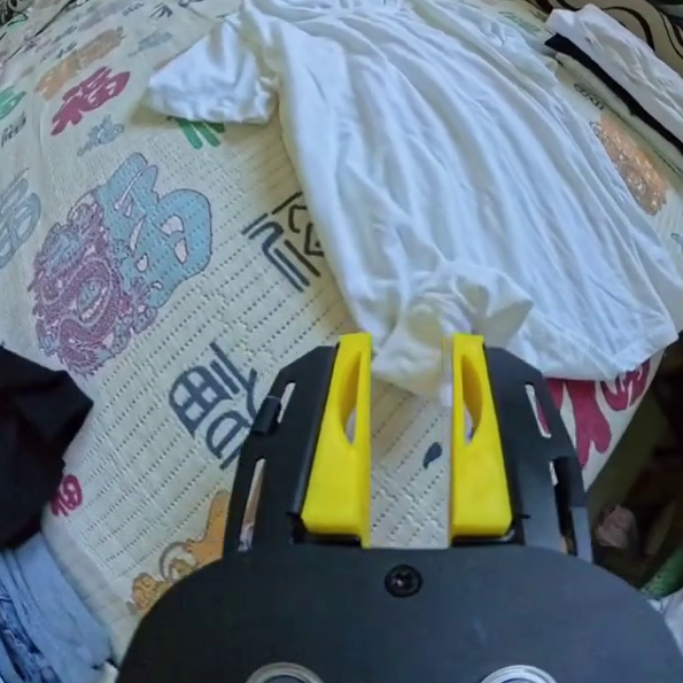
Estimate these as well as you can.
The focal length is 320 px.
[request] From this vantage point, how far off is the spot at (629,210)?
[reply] 252 millimeters from the camera.
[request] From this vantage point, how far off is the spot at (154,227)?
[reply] 226 millimeters from the camera.
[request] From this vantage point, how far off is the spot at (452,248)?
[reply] 223 millimeters from the camera.
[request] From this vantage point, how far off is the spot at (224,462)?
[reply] 195 millimeters from the camera.
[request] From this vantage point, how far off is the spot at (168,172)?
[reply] 239 millimeters from the camera.
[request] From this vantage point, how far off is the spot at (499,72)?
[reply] 298 millimeters from the camera.
